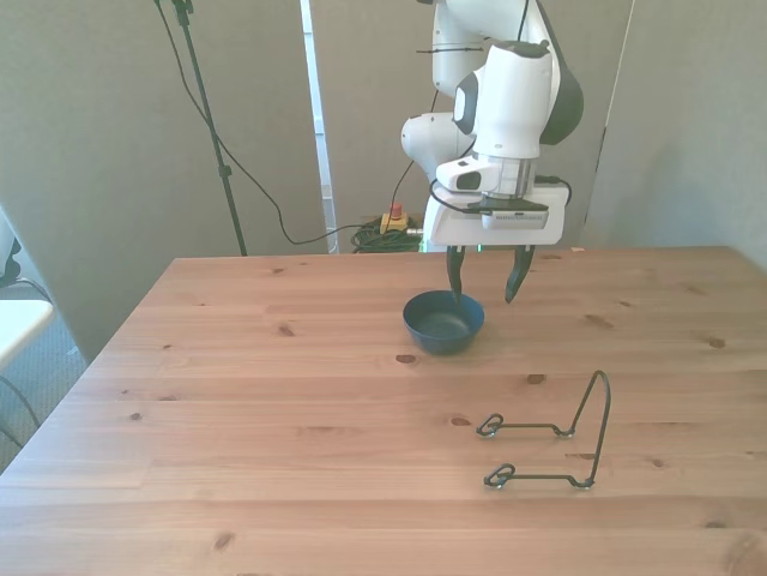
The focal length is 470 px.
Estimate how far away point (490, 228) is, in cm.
64.0
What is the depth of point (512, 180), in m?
0.588
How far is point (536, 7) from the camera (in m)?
0.704
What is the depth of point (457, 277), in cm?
67.3
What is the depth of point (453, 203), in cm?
61.1
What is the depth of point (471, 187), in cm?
59.5
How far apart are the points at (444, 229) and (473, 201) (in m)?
0.054
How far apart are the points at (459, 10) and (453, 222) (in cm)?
36.3
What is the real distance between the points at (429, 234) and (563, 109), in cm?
24.8
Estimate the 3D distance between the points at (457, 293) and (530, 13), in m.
0.430
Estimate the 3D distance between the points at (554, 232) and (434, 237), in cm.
17.4
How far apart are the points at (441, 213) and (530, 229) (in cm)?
13.4
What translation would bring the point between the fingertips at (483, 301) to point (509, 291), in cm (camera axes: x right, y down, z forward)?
3.8, -1.6, -0.7
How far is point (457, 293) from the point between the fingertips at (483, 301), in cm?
5.3
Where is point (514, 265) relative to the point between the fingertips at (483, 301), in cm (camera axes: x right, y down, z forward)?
4.0, -5.3, -2.6
